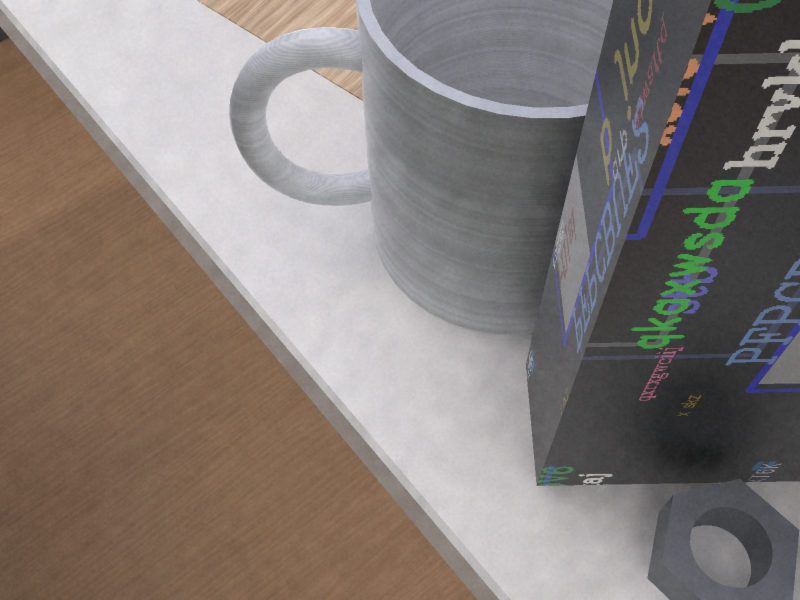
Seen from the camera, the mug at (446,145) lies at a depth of 21.1 cm.
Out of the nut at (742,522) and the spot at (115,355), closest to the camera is the nut at (742,522).
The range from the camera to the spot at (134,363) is 116.1 cm.
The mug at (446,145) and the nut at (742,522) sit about 12.7 cm from each other.
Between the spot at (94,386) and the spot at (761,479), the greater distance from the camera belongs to the spot at (94,386).
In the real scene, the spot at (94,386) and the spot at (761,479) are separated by 101.7 cm, point to point.
